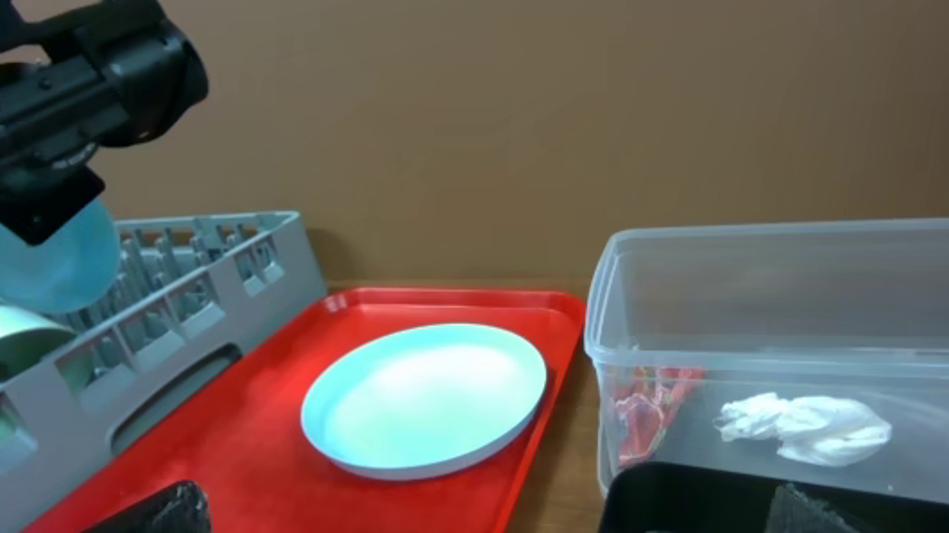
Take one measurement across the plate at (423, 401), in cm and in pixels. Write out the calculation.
Actual span ~ 18.3 cm
Opposite edges: (305, 432), (545, 372)
Span in the image = sqrt((545 - 305)**2 + (432 - 372)**2) = 247 px
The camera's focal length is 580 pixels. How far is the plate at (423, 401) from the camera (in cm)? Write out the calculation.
Depth = focal length * actual span / span in the image = 580 * 18.3 / 247 = 43.0 cm
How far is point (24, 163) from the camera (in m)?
0.294
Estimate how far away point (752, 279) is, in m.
0.421
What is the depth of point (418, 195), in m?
0.629
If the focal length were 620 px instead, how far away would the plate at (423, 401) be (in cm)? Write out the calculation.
Depth = focal length * actual span / span in the image = 620 * 18.3 / 247 = 45.9 cm
